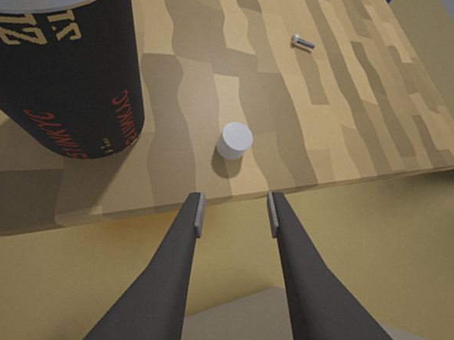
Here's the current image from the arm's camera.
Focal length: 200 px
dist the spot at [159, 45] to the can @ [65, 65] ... 15.1 cm
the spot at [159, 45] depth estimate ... 20.0 cm
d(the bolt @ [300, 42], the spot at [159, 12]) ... 17.5 cm
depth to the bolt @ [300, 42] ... 26.3 cm
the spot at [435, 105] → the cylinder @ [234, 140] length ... 39.8 cm
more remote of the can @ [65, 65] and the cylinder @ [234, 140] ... the cylinder
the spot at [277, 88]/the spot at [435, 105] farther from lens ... the spot at [435, 105]
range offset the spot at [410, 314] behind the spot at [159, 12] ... 90.3 cm
